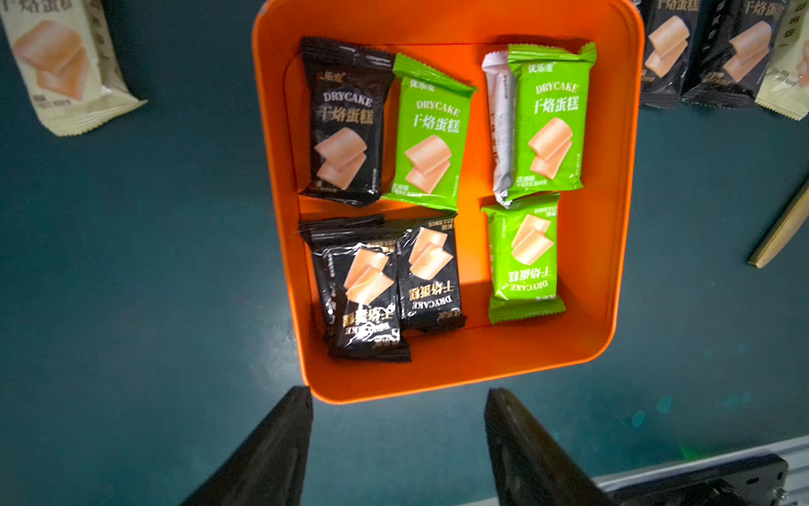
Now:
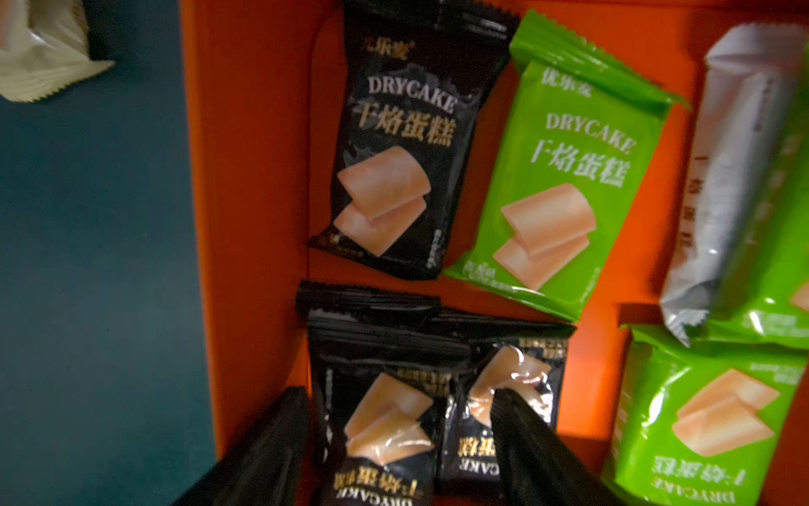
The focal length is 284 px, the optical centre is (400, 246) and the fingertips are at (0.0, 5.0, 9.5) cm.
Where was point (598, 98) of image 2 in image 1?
[438, 91]
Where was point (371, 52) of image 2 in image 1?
[322, 80]
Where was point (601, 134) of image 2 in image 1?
[443, 108]
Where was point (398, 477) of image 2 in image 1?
[378, 309]
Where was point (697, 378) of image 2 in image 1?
[515, 223]
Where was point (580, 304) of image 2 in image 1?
[454, 197]
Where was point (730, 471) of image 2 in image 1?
[542, 269]
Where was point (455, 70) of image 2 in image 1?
[368, 84]
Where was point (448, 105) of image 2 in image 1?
[367, 102]
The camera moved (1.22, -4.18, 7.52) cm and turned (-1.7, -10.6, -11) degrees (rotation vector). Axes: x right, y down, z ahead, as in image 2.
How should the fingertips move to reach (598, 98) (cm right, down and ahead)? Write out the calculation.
Same point in image 1: (438, 91)
Lens distortion: small, but non-square pixels can throw off triangulation
Estimated depth ≈ 8.1 cm
Right of the camera ≈ 5.7 cm
Down from the camera ≈ -4.0 cm
Offset = (right, down, depth) − fingertips = (5.7, -4.0, 8.1) − (0.0, 5.0, 9.5) = (5.7, -9.0, -1.4) cm
If I closed now, would that point be between the fingertips? no
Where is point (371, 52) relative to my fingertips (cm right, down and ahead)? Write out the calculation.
Same point in image 1: (322, 80)
Lens distortion: small, but non-square pixels can throw off triangulation
Estimated depth ≈ 8.7 cm
Right of the camera ≈ -0.9 cm
Down from the camera ≈ -5.6 cm
Offset = (right, down, depth) − fingertips = (-0.9, -5.6, 8.7) − (0.0, 5.0, 9.5) = (-0.9, -10.6, -0.8) cm
If I closed now, would that point be between the fingertips? no
